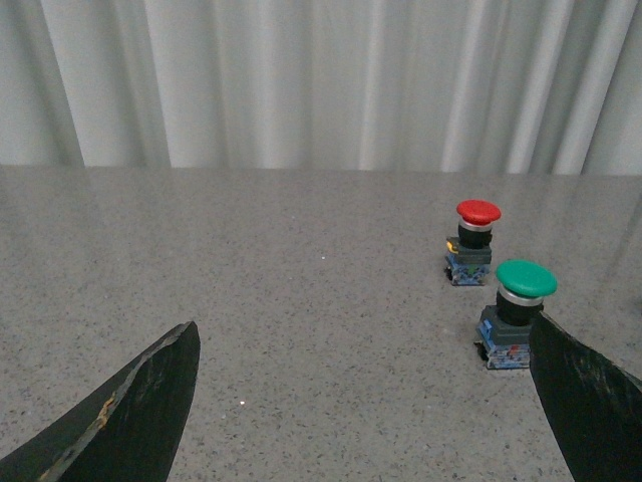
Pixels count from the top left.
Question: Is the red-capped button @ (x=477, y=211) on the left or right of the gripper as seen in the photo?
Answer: Right, judging by the image.

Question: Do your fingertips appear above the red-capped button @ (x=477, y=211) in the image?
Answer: No.

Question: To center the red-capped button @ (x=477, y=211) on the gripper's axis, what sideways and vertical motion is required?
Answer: Move the gripper 131 mm right and 84 mm down.

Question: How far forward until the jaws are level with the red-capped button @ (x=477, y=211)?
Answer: It's 245 mm.

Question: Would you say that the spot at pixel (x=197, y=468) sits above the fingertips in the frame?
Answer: No.

